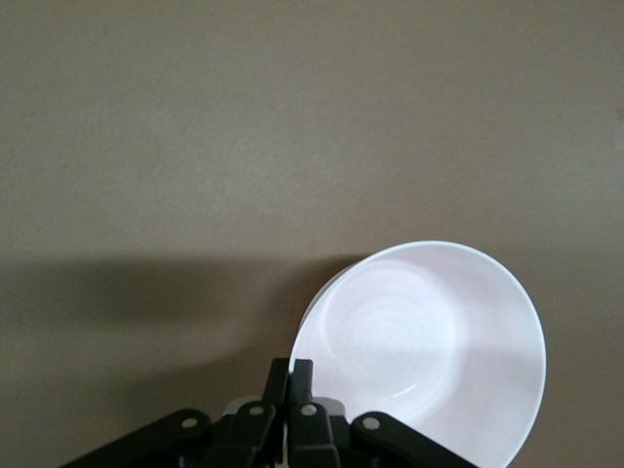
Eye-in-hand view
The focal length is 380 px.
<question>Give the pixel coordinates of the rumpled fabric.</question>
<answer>not visible</answer>
